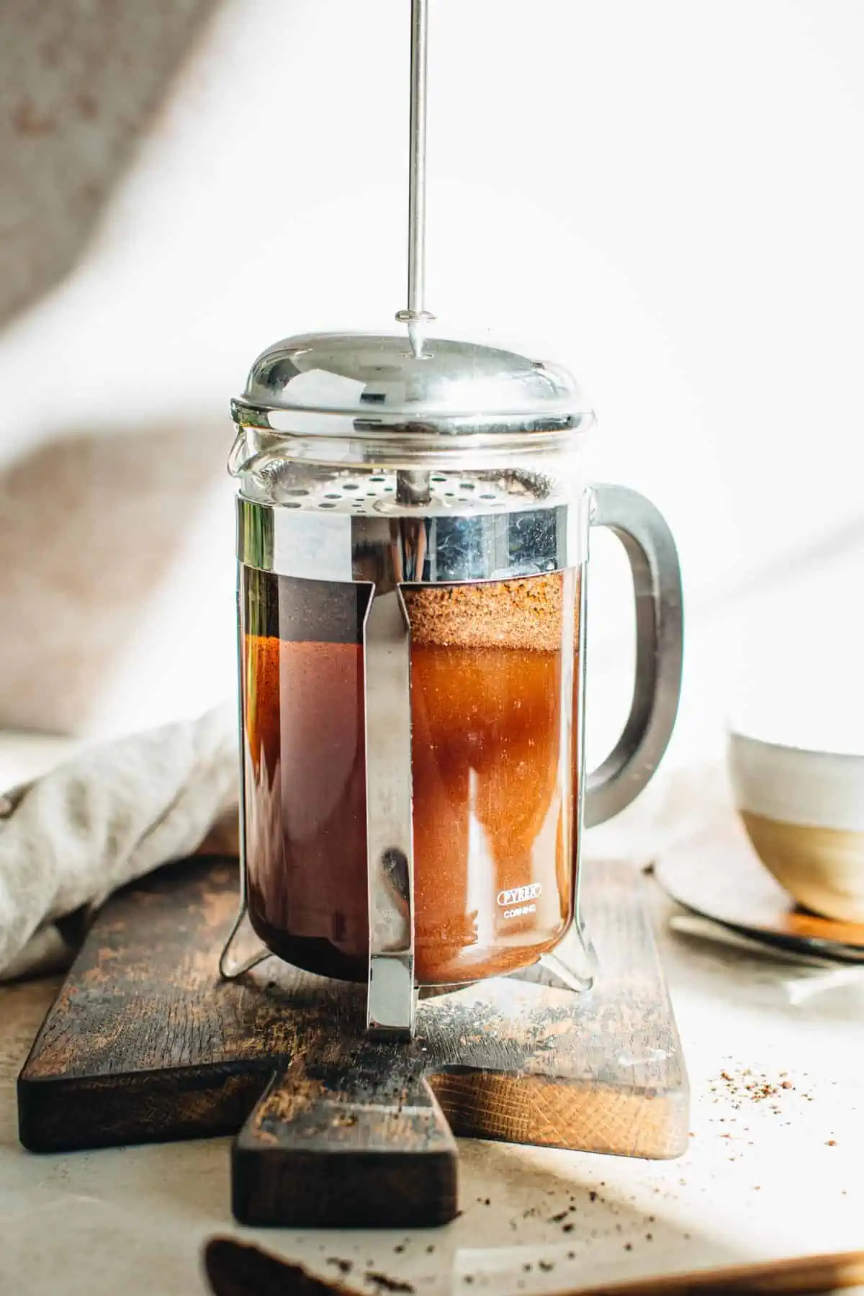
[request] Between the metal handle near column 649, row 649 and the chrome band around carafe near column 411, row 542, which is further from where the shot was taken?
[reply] the metal handle
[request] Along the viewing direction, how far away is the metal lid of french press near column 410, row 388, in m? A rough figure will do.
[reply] 0.56 m
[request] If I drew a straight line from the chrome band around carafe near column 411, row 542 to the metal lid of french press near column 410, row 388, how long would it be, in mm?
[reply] 44 mm
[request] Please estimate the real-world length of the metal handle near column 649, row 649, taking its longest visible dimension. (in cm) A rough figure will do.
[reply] 10 cm
